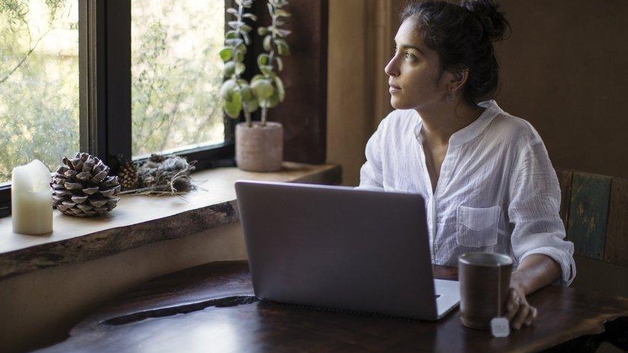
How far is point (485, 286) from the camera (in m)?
1.436
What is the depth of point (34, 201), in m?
1.731
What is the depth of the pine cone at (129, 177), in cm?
217.2
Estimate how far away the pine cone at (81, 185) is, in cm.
189.6
